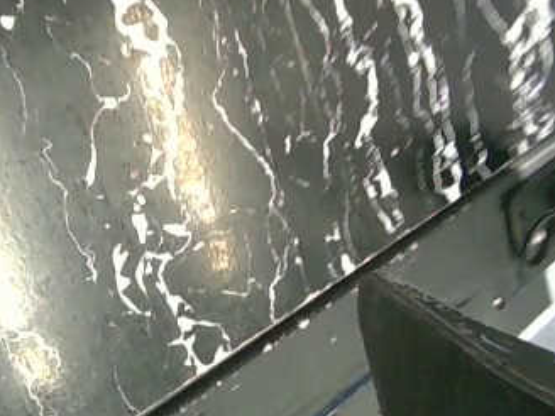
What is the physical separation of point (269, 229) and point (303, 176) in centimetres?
3.7

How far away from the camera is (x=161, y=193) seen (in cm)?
31.8

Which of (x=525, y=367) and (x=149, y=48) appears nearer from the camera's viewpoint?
(x=525, y=367)

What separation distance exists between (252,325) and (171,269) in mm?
63

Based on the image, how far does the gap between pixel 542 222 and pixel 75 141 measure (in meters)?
0.364

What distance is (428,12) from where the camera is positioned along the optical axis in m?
0.431

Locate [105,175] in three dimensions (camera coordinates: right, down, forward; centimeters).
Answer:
(-7.9, -1.5, 29.8)

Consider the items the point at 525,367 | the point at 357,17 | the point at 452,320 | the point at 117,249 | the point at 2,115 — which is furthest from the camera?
the point at 357,17

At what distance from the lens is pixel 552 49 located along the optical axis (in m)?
0.524

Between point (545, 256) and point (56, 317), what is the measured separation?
38.2 cm

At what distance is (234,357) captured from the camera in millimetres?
361

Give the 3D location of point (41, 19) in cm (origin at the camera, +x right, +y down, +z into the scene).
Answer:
(-10.1, -8.1, 27.1)

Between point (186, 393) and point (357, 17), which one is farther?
point (357, 17)

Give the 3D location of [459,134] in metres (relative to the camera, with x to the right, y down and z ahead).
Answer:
(0.119, -0.049, 0.462)

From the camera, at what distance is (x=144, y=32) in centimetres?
30.3

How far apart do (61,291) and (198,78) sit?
0.405 feet

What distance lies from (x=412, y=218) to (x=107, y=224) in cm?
21.4

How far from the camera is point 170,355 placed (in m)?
0.330

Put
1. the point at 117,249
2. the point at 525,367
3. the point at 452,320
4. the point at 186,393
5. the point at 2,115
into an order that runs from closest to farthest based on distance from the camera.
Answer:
1. the point at 525,367
2. the point at 452,320
3. the point at 2,115
4. the point at 117,249
5. the point at 186,393

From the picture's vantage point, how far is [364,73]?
0.399m

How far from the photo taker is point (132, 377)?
31.7 cm

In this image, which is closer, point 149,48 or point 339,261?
point 149,48

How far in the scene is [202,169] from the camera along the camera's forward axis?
0.332 m
